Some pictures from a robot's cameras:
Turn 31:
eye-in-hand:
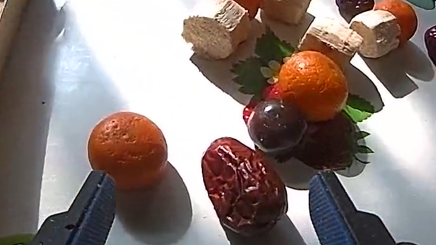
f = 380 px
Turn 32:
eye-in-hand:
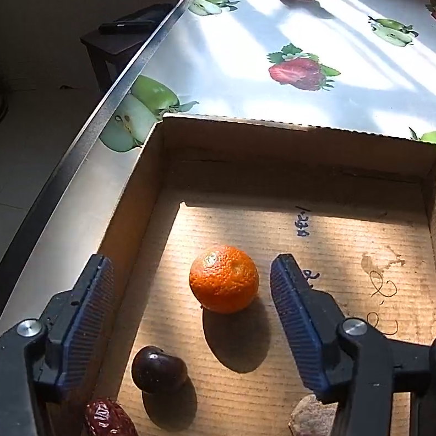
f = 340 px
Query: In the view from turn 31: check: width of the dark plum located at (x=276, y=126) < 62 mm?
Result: yep
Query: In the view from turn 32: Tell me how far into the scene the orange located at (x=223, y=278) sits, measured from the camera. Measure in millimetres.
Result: about 157 mm
